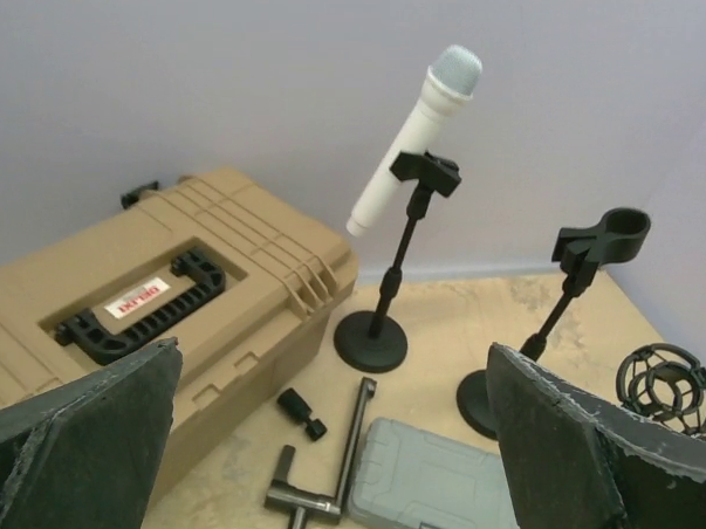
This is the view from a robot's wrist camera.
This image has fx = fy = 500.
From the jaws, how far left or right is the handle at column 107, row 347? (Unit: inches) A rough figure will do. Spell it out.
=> Eight inches left
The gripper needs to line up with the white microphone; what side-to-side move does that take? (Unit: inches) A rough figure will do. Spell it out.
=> Four inches right
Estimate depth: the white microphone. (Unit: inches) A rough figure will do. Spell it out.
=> Eighteen inches
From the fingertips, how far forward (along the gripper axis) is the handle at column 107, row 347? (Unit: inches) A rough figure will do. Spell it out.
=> Six inches
